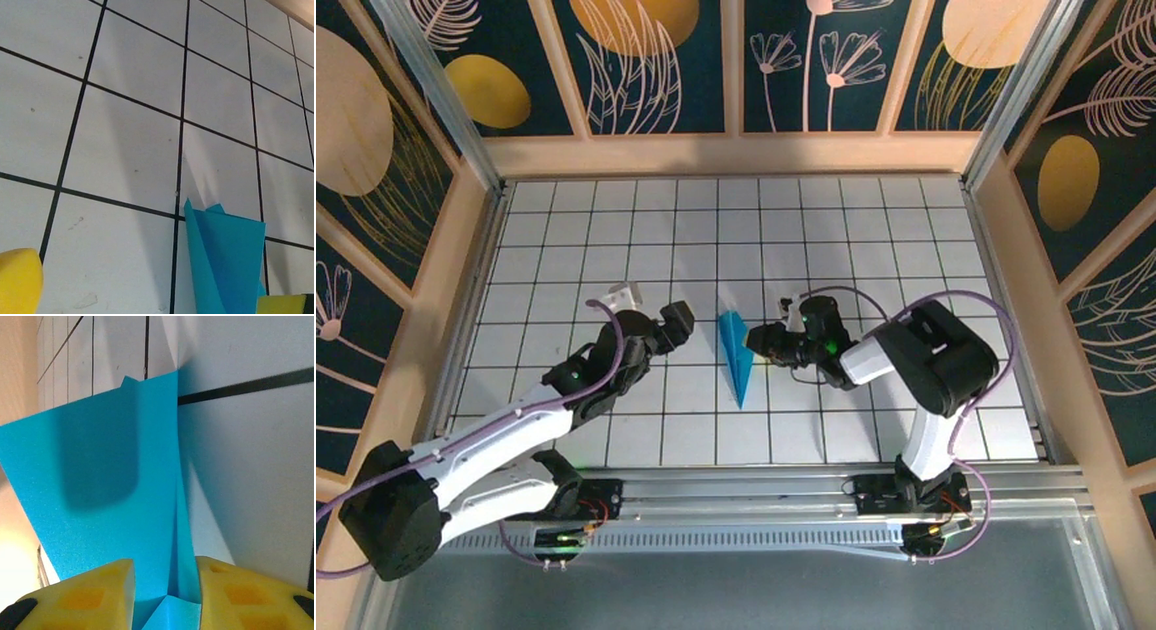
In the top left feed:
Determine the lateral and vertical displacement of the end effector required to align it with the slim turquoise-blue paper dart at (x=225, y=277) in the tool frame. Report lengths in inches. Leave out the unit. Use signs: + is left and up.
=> -1.2, -5.0
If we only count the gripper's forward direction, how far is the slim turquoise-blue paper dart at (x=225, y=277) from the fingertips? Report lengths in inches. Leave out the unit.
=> 4.3
